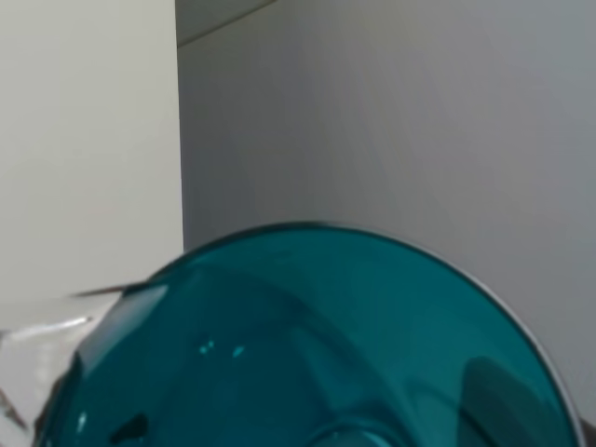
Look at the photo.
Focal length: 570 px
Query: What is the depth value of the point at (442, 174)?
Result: Maybe 36.9 centimetres.
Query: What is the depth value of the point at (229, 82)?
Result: Maybe 46.7 centimetres.
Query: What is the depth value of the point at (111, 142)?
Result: Maybe 27.2 centimetres.
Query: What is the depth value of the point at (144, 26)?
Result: Maybe 29.9 centimetres.
